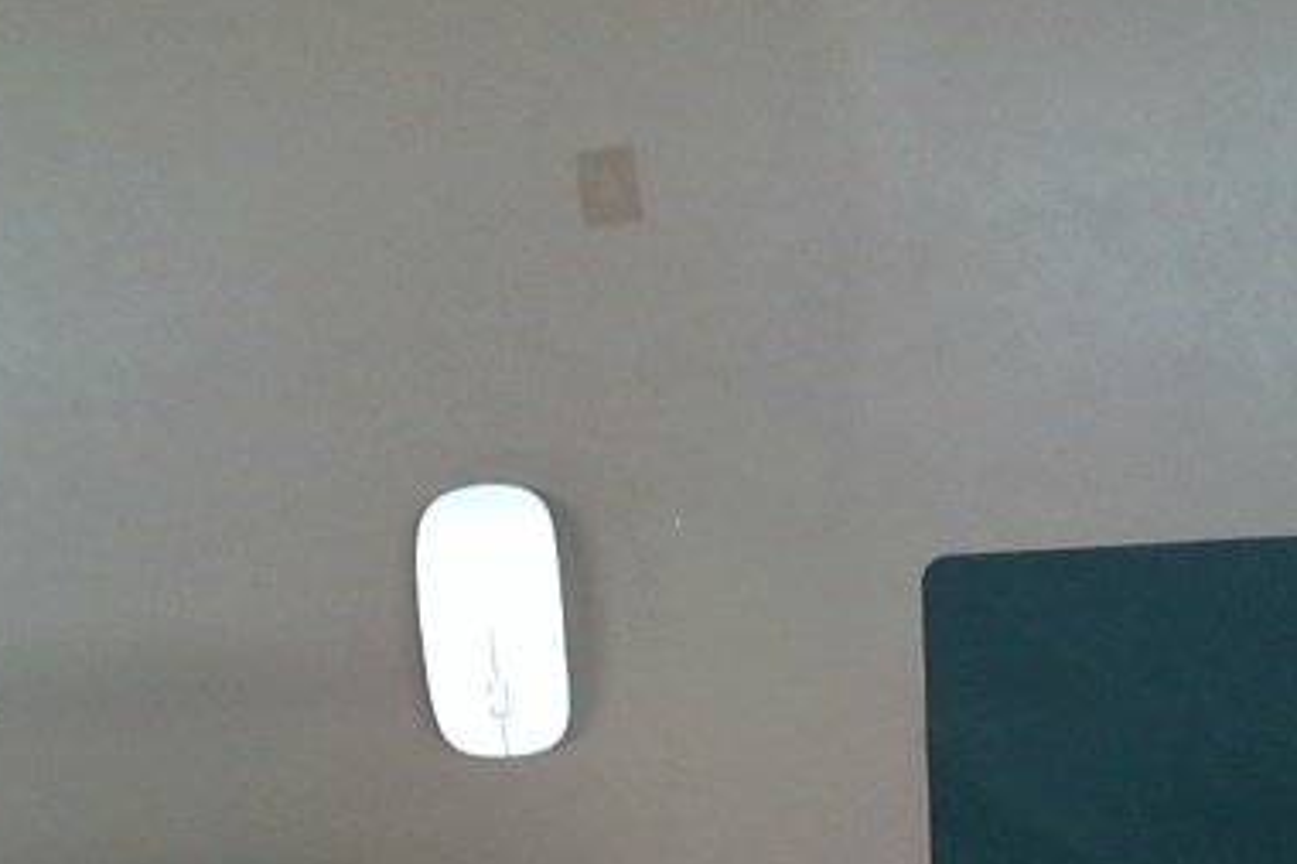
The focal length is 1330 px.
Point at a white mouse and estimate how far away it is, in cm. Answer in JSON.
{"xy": [489, 551], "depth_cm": 54.1}
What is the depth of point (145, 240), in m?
0.530
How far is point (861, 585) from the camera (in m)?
0.551
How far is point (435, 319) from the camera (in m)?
0.535
